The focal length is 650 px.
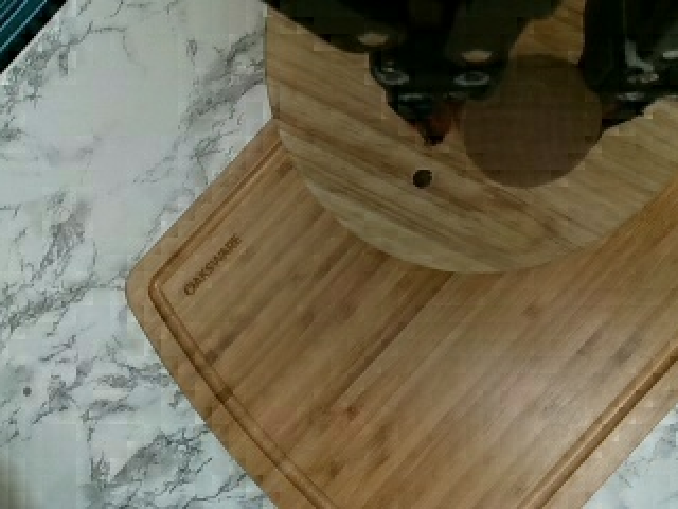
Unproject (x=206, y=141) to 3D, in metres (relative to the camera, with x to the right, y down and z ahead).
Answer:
(-0.091, -0.078, 0.457)

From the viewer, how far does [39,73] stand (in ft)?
1.659

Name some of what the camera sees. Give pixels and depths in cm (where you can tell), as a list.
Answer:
- board (454, 391): 37.0 cm
- lid (532, 130)

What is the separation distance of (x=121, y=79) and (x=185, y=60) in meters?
0.050

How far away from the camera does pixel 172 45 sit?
0.479 metres

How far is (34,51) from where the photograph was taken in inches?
20.09

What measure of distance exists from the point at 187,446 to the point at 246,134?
8.16 inches

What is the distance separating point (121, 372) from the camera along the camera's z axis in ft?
1.461

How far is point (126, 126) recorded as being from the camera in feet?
1.564

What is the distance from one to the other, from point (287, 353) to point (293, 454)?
0.059 meters

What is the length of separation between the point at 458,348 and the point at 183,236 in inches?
7.54

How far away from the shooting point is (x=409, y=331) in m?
0.383

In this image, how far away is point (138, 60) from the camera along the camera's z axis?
48.4 centimetres

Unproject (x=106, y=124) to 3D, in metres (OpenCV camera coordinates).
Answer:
(-0.166, -0.094, 0.481)

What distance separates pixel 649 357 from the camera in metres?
0.351
